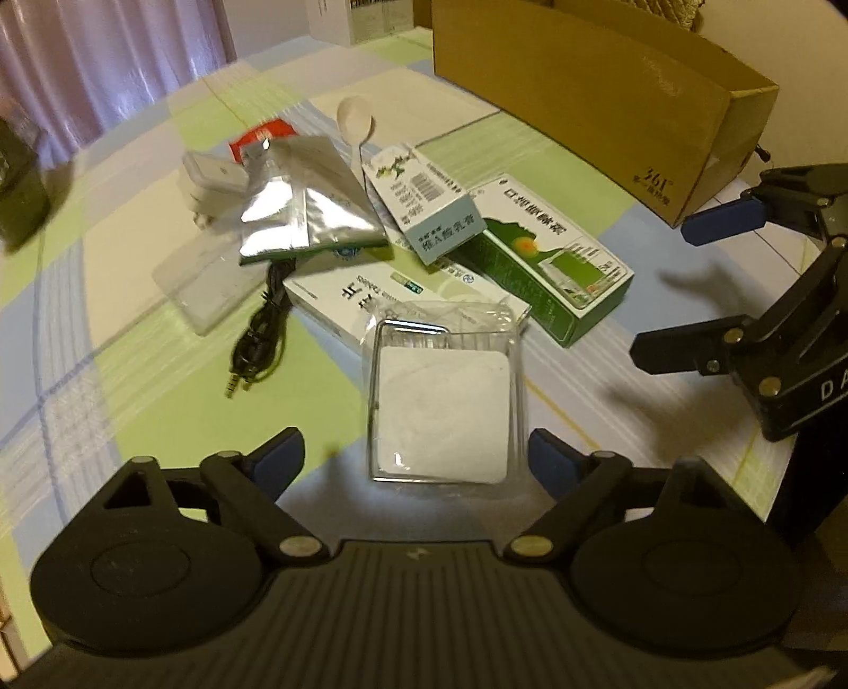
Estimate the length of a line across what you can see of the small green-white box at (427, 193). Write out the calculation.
Physical size ≈ 3.8 cm
Edge pixels: (392, 216), (452, 178)
Apparent size = √((452 − 392)² + (216 − 178)²) = 71 px
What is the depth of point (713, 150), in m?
0.200
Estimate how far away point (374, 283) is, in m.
0.216
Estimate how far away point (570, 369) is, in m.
0.213
